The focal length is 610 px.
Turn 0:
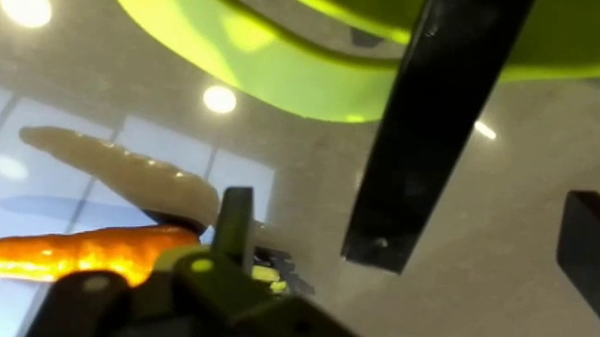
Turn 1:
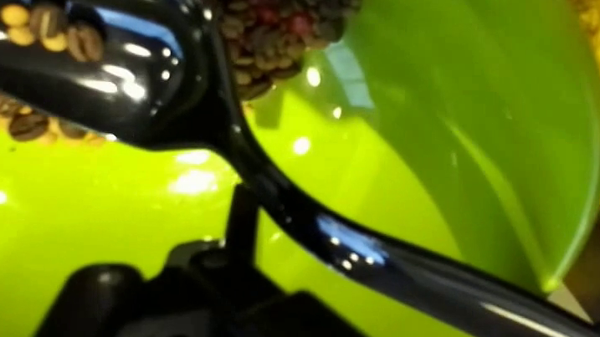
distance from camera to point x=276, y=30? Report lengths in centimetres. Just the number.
17
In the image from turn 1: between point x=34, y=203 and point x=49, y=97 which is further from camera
point x=34, y=203
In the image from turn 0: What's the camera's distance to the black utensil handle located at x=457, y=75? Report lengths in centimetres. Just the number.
12
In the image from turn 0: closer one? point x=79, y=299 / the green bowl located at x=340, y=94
point x=79, y=299
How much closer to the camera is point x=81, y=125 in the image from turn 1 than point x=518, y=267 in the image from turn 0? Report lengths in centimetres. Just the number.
19
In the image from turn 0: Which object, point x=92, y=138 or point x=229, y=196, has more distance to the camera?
point x=92, y=138
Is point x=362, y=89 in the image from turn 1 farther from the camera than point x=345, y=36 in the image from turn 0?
No
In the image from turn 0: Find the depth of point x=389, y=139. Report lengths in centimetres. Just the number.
13
